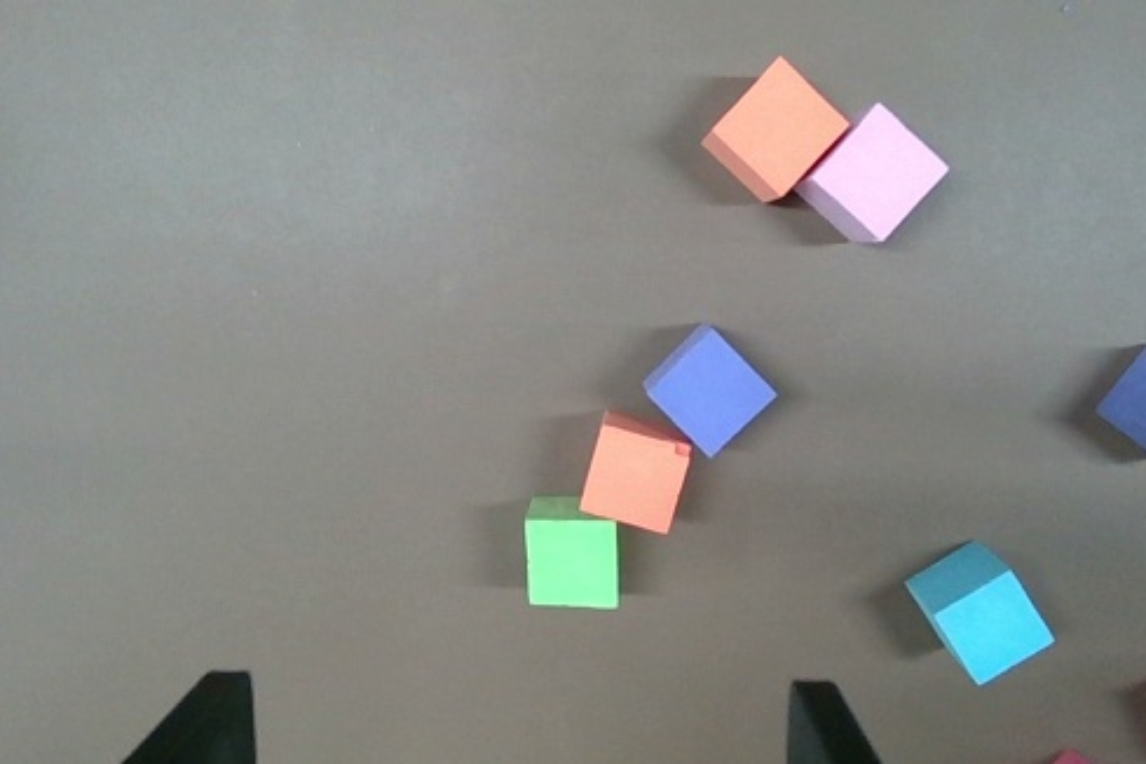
How broad is the green cube? Use millimeters.
Around 59 millimetres across.

Quick one: depth of the green cube? Use millimeters.
About 601 millimetres from the camera.

Could you tell me whether the light blue block at (708, 392) would fit into a gap 90 millimetres wide?
Yes.

